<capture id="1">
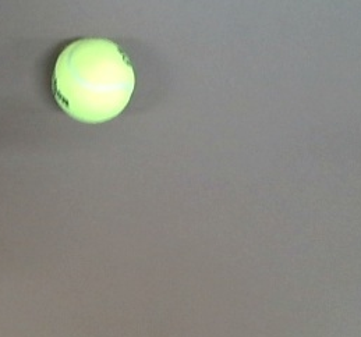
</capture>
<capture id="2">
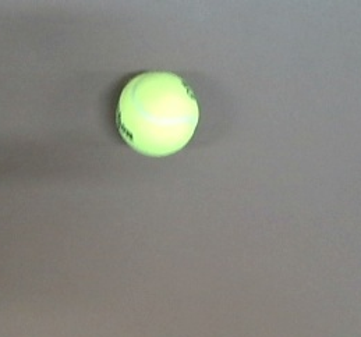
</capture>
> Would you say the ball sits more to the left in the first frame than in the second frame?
yes
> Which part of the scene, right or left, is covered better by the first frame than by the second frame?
right
